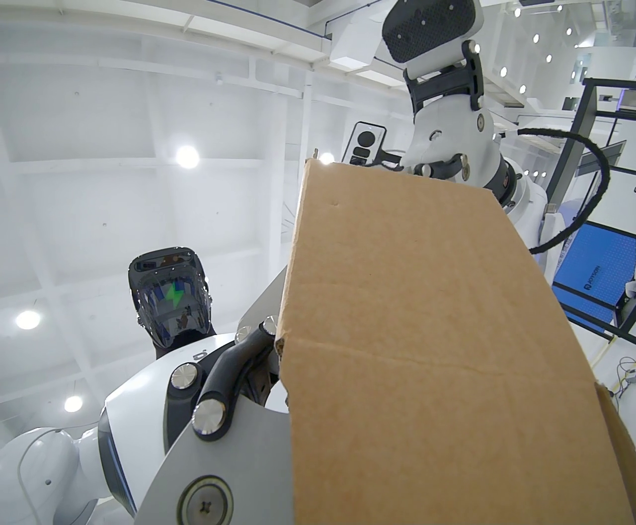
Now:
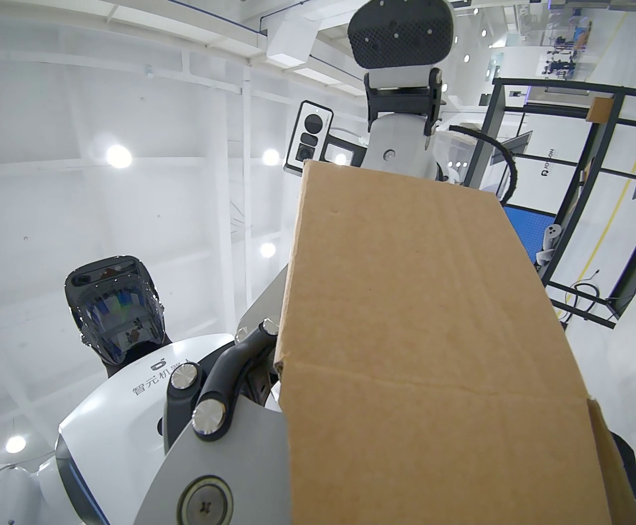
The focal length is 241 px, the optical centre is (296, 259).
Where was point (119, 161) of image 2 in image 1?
[188, 161]
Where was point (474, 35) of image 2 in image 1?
[557, 34]
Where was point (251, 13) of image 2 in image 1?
[317, 18]
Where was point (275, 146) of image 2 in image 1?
[331, 150]
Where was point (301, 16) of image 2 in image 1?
[367, 18]
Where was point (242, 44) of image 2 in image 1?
[305, 50]
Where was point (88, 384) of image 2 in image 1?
[142, 359]
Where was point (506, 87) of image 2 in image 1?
[597, 89]
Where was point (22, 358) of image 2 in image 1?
[91, 328]
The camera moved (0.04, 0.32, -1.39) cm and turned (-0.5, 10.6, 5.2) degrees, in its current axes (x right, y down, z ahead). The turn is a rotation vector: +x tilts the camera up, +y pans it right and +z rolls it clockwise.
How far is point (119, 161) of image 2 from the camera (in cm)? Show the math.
Same point in image 1: (188, 161)
Lens distortion: small
Without the rotation = (188, 161) rotated by (0.5, -10.6, -5.2) degrees = (118, 161)
Shift in x = 118 − 119 = -1 px, too small to triangulate
Depth by eye ≈ 291.2 cm
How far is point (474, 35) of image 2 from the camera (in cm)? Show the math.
Same point in image 1: (557, 34)
Lens distortion: too large to triangulate
Depth by eye ≈ 358.6 cm
